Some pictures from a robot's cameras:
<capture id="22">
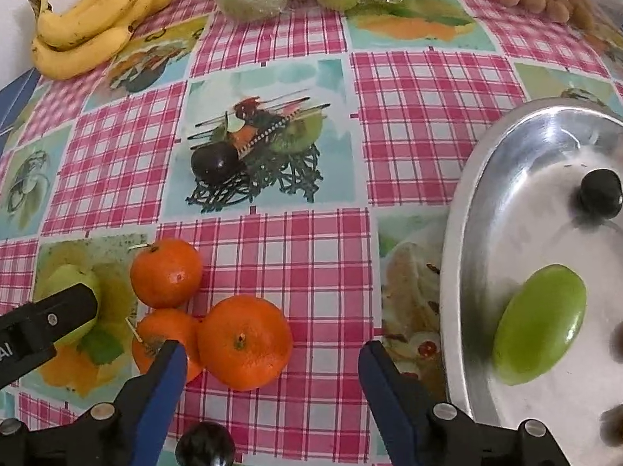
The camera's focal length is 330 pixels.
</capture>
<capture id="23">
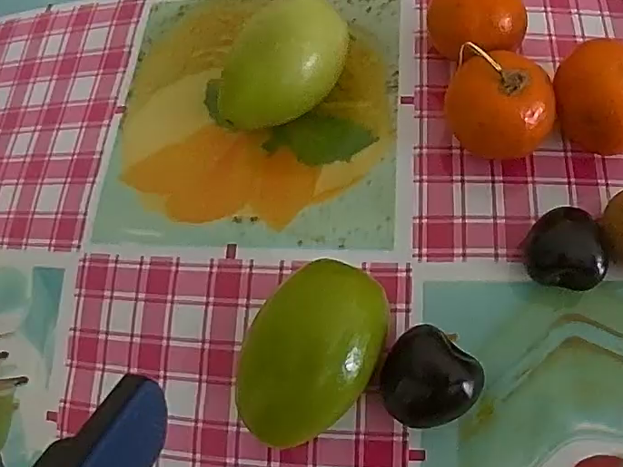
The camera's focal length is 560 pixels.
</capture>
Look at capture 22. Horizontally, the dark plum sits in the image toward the left.
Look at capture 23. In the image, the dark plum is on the right.
